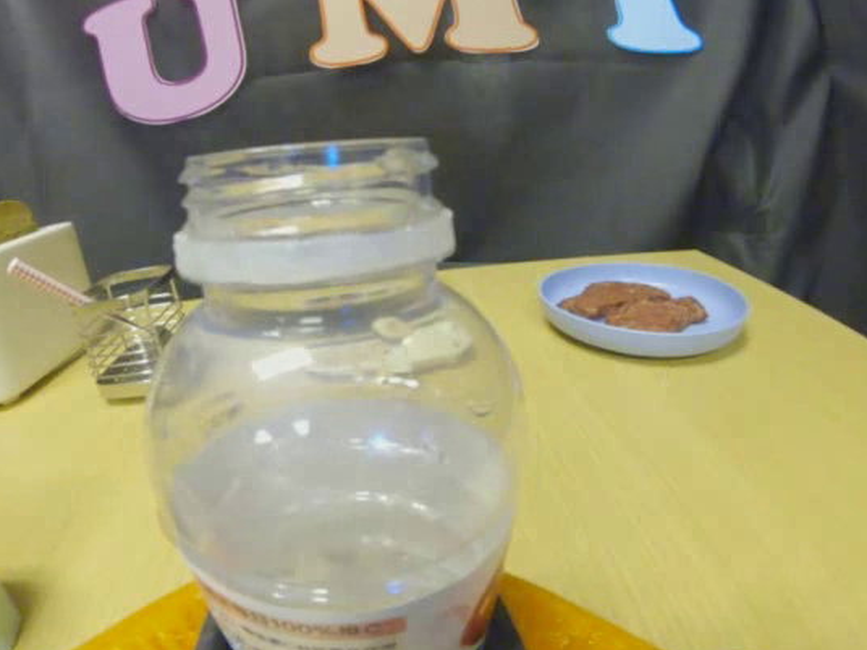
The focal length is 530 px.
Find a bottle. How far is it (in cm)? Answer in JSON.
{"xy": [337, 434], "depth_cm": 7.3}
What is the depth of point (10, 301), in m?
0.427
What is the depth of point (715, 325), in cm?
37.4
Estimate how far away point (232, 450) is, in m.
0.074
